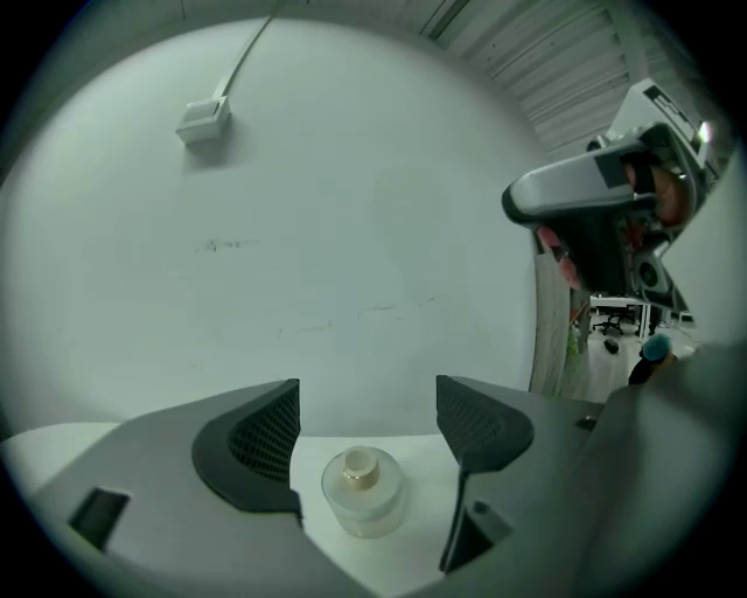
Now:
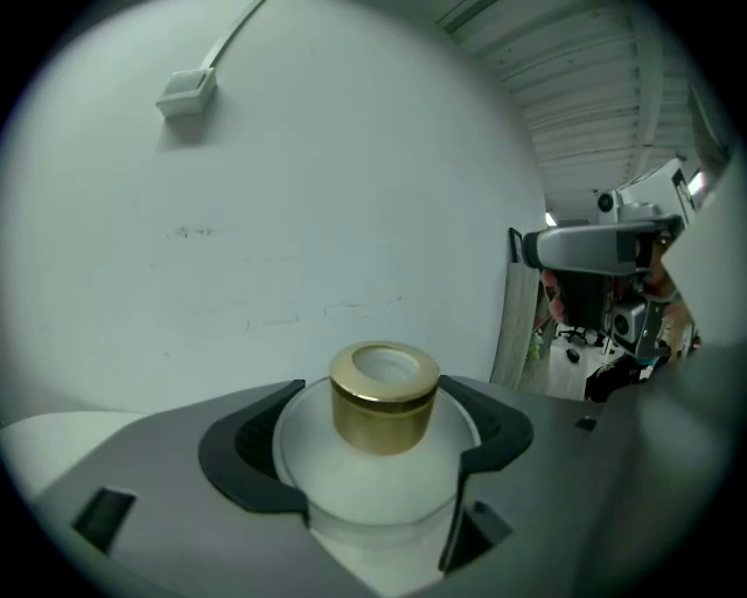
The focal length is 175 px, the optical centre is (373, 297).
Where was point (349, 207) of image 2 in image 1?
[370, 210]
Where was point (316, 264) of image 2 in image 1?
[343, 268]
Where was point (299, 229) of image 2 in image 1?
[323, 235]
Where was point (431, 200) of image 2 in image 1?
[448, 197]
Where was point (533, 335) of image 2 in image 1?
[571, 328]
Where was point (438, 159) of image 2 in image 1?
[448, 157]
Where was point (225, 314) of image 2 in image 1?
[254, 324]
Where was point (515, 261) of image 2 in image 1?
[541, 252]
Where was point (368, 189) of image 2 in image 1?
[386, 192]
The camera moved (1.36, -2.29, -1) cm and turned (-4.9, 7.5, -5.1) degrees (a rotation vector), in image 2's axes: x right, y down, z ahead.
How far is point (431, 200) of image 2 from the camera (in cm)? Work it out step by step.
Same point in image 1: (448, 197)
Lens distortion: too large to triangulate
Depth by eye ≈ 38.4 cm
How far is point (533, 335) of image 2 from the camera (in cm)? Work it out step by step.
Same point in image 1: (571, 328)
Lens distortion: too large to triangulate
Depth by eye ≈ 61.0 cm
